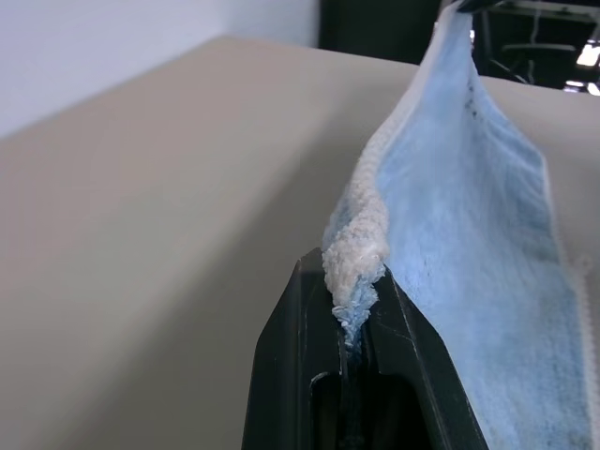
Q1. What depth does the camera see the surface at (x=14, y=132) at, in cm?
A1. Approximately 37.8 centimeters

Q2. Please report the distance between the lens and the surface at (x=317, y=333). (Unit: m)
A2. Approximately 0.062 meters

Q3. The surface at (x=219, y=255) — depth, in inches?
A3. Approximately 10.2 inches

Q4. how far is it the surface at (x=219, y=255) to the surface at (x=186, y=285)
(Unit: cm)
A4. Approximately 3.3 centimeters

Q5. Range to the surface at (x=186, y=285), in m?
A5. Approximately 0.239 meters

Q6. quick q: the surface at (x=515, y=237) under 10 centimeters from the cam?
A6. No

